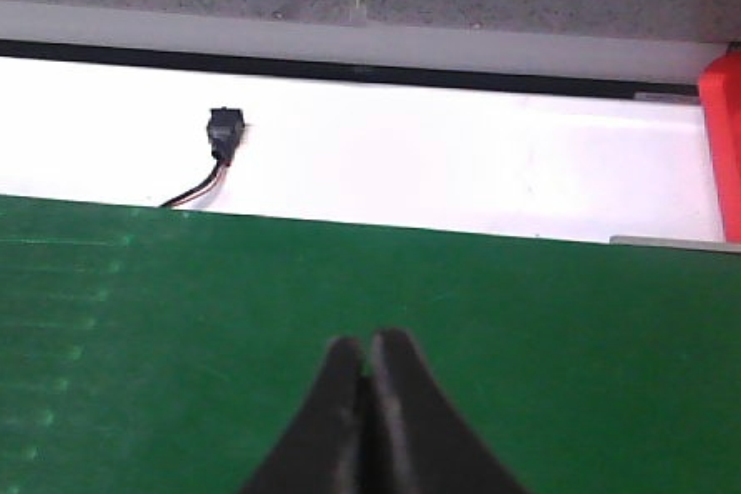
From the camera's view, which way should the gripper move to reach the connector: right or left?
left
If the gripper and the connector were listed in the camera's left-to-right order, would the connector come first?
yes
